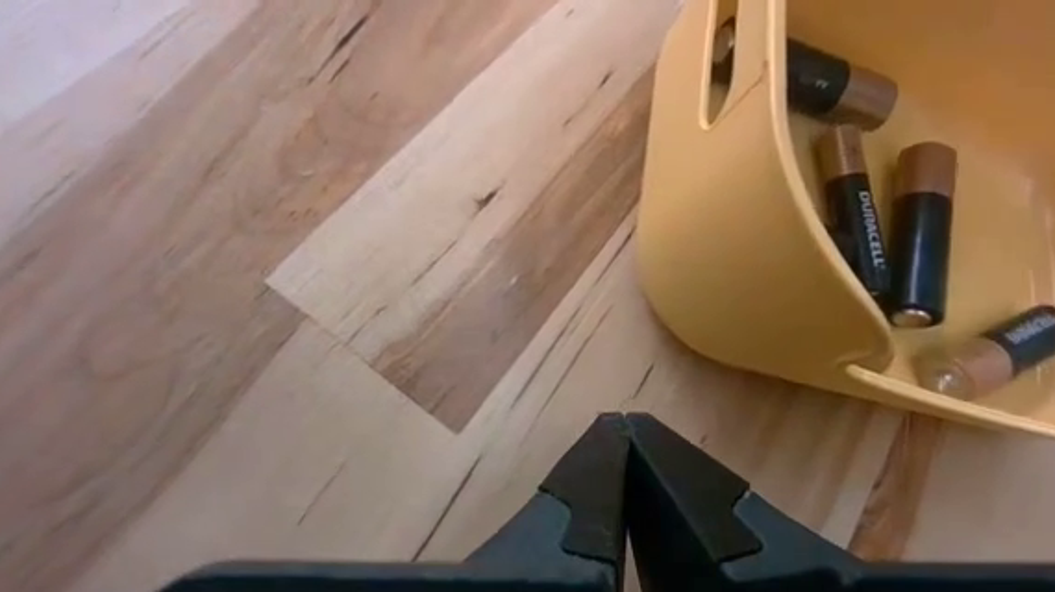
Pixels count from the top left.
**I'm curious how wide the copper-tipped battery located at (928, 163) is.**
1.4 cm

**What is the distance between the camera and the copper-tipped battery located at (928, 163)?**
15.2 cm

**How much distance lies between the yellow tray located at (1030, 74) and the copper-tipped battery located at (928, 163), point to point?**
3.3 cm

